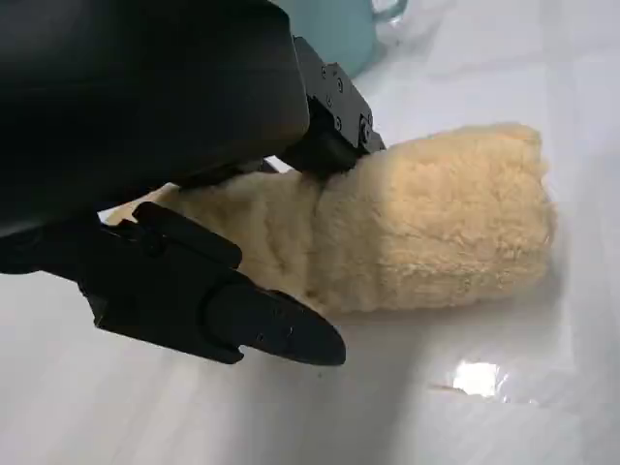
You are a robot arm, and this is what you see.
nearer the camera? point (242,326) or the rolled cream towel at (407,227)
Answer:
Point (242,326) is in front.
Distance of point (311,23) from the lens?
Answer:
0.241 m.
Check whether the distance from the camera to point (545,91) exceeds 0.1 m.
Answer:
yes
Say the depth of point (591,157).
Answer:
It's roughly 0.163 m from the lens.
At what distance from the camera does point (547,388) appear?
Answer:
Somewhere near 0.120 m.
